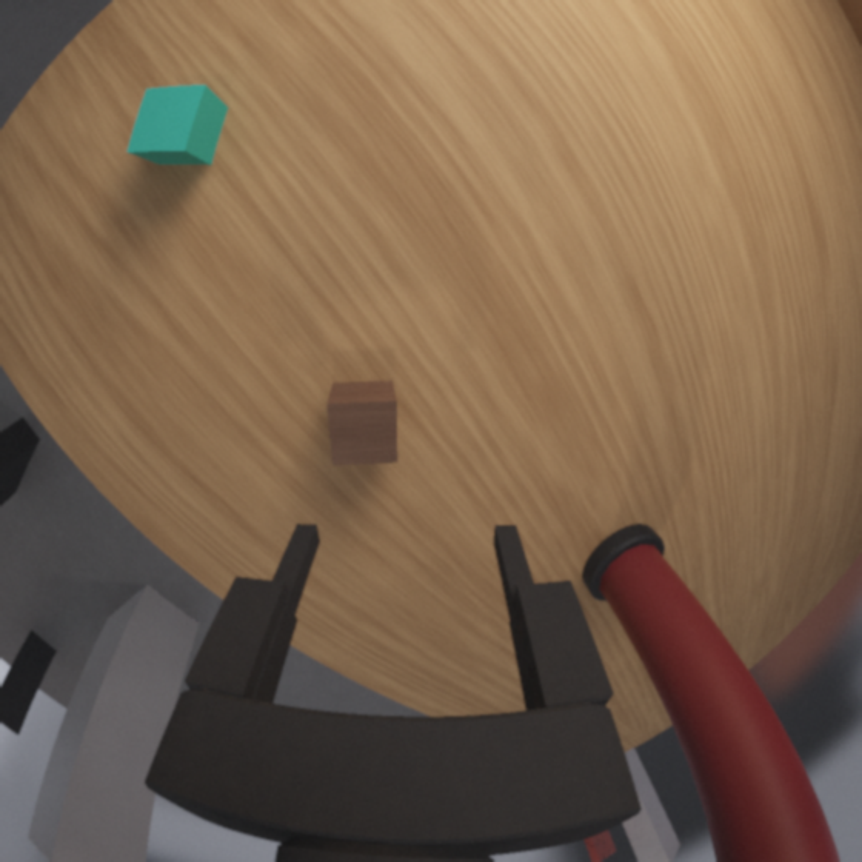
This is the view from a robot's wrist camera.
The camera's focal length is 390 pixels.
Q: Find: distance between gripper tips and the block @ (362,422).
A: About 71 mm.
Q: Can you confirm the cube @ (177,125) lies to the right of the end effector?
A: No.
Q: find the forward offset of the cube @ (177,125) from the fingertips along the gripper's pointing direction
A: About 42 mm.
